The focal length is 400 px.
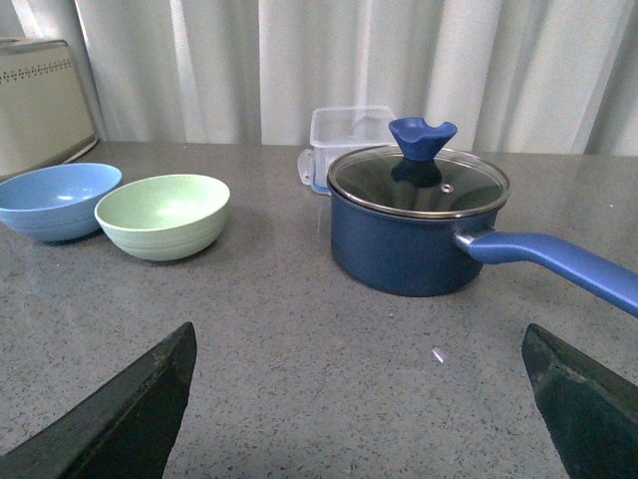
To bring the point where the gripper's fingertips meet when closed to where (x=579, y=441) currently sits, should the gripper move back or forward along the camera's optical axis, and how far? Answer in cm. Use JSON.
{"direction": "back", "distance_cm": 1.9}

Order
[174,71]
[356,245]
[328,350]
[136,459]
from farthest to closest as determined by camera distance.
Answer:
[174,71] → [356,245] → [328,350] → [136,459]

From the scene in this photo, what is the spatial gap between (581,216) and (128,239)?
0.54 meters

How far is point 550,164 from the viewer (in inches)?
26.74

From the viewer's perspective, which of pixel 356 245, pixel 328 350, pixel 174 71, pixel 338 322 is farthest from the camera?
pixel 174 71

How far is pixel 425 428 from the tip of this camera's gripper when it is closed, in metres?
0.19

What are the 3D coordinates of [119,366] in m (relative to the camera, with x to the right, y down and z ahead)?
(-0.151, 0.092, 0.298)

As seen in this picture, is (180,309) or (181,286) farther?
(181,286)

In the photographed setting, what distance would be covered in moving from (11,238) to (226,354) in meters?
0.34

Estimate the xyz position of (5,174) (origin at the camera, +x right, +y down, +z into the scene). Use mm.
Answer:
(-455, -102, 569)

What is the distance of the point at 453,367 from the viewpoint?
297 millimetres

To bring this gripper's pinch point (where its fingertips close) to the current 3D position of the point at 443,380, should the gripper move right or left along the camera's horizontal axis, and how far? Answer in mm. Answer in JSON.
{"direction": "right", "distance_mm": 82}

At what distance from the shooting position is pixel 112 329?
33.2 centimetres

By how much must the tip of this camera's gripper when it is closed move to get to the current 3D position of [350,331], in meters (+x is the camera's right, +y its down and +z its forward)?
(0.018, 0.050, 0.229)

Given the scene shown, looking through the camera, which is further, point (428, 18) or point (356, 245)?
point (428, 18)

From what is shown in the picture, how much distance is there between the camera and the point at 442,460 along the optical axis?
0.774 feet

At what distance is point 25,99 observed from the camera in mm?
587

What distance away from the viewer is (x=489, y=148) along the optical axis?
74.8 centimetres

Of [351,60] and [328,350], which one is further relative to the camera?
[351,60]

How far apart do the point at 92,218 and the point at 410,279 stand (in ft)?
1.14

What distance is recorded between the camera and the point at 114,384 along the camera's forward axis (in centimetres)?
7.5

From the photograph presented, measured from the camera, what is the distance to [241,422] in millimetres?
258

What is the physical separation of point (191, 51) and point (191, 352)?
27.70 inches

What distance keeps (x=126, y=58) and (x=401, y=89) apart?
490 millimetres

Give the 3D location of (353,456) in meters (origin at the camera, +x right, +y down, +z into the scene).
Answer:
(0.021, 0.128, 0.238)

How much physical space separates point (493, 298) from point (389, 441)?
0.18 meters

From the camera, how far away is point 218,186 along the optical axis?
1.489ft
